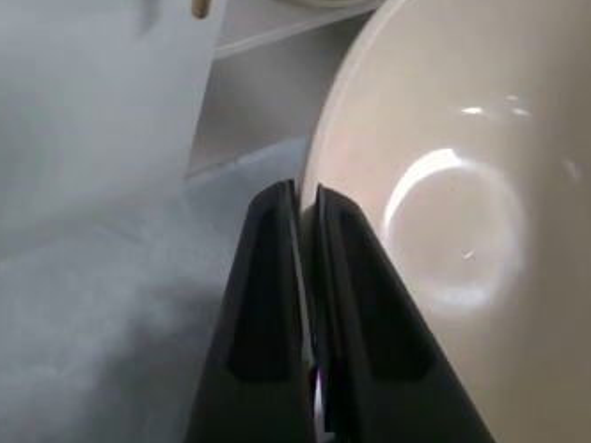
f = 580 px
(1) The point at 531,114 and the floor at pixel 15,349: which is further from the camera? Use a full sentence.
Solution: Between the point at 531,114 and the floor at pixel 15,349, the more distant from the lens is the floor at pixel 15,349.
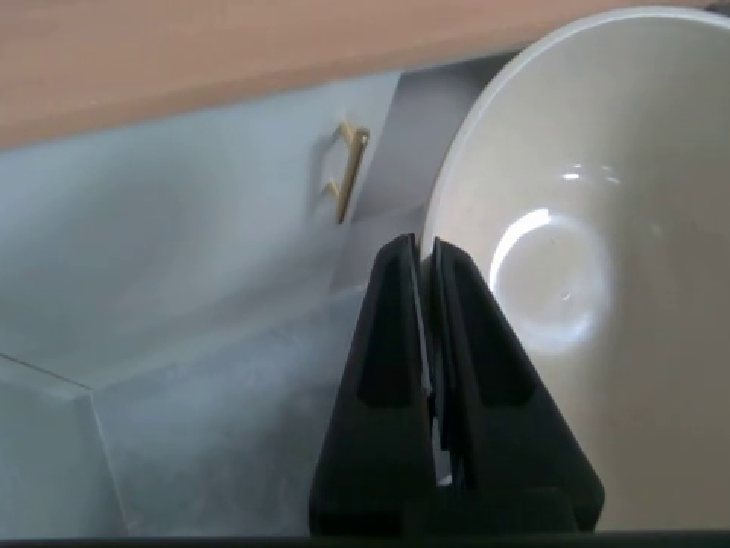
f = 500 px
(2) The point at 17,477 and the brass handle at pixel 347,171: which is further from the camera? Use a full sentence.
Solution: Between the point at 17,477 and the brass handle at pixel 347,171, the more distant from the lens is the point at 17,477.
